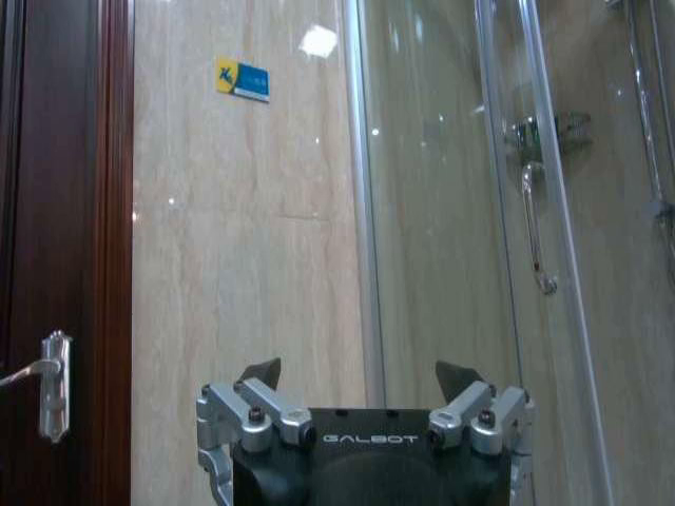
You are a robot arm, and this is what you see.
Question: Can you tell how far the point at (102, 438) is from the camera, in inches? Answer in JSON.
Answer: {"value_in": 21.9}

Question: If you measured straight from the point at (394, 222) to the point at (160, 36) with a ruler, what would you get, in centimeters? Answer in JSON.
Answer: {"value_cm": 58.2}

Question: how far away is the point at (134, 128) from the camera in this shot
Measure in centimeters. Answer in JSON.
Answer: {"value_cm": 66.0}

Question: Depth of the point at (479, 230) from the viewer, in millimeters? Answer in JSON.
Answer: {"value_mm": 616}

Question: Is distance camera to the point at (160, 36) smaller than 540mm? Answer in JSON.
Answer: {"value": false}

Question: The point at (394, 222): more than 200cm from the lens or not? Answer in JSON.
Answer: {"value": false}

